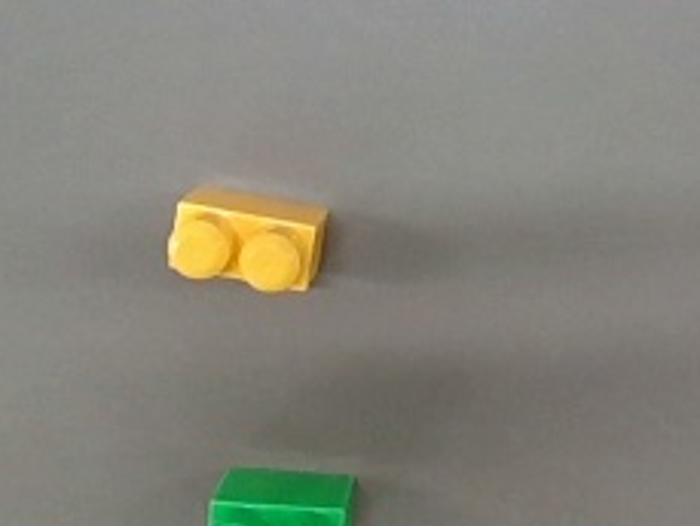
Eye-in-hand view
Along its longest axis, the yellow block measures 63mm.
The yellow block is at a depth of 514mm.
